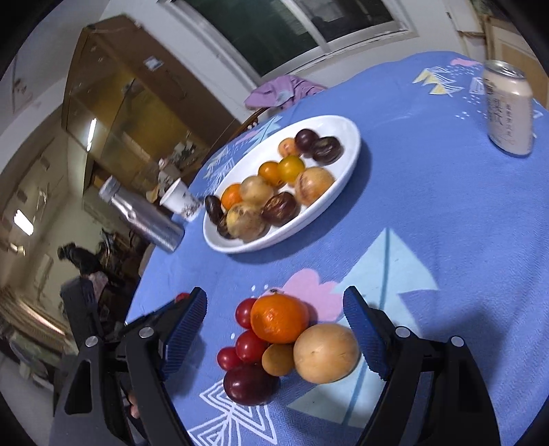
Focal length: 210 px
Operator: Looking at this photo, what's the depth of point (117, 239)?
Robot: 304.8 centimetres
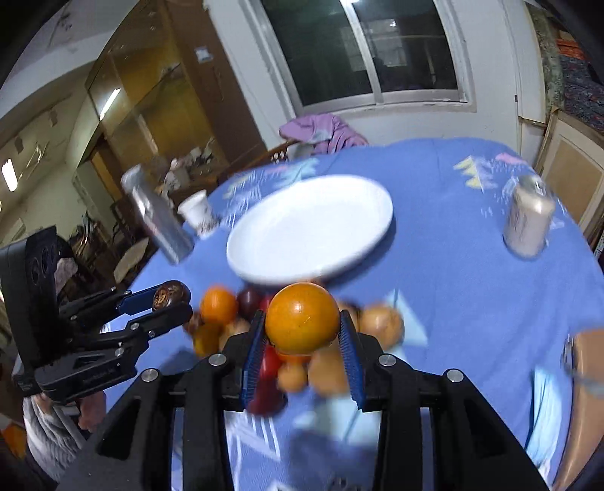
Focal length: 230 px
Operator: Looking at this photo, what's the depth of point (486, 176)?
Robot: 31.6 centimetres
